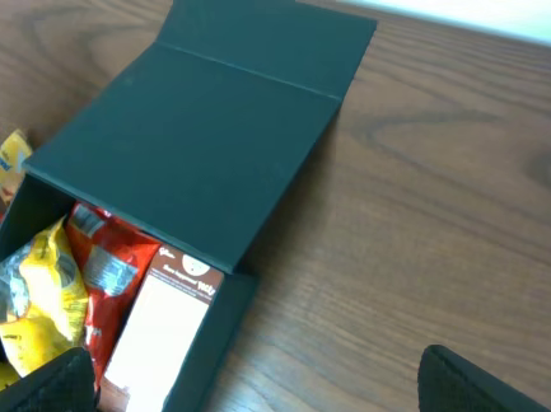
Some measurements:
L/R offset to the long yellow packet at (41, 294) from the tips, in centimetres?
16.2 cm to the left, more or less.
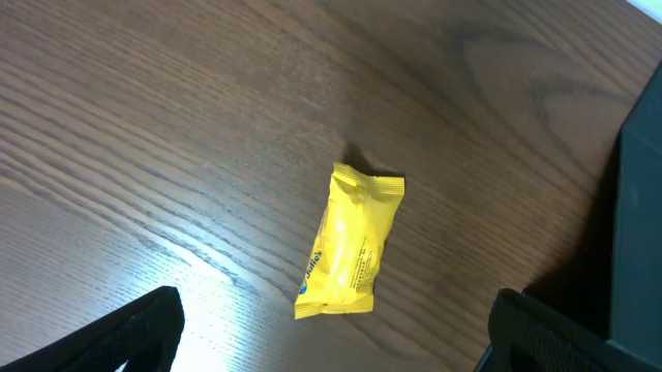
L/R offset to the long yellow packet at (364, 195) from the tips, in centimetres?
2.2 cm to the right, more or less.
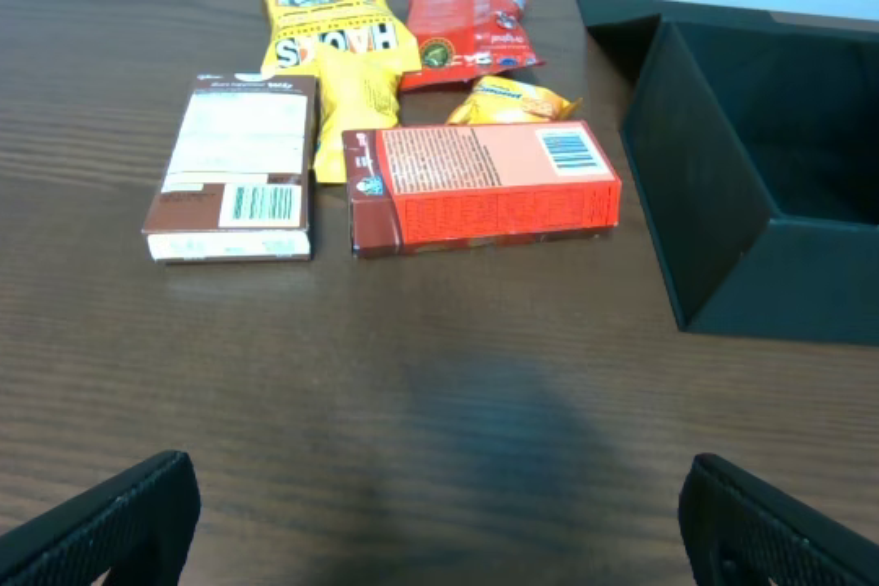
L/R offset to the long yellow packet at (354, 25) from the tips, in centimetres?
5.9 cm to the left, more or less.
